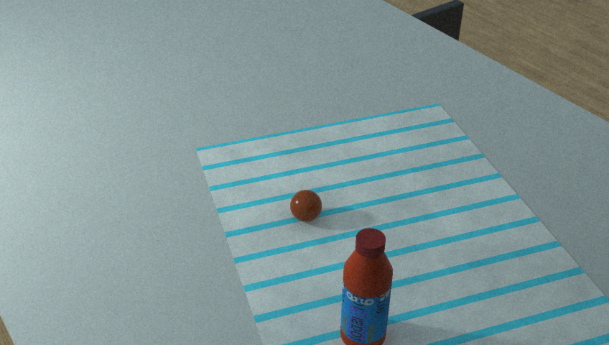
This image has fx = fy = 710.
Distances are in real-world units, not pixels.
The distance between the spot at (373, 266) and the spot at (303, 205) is 22.6cm.
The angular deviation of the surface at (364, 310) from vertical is 0 degrees.
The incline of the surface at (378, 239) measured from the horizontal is 0 degrees.
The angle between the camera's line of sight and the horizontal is 38 degrees.
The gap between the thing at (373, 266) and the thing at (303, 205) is 15.8cm.
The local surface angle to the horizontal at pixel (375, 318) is 90 degrees.
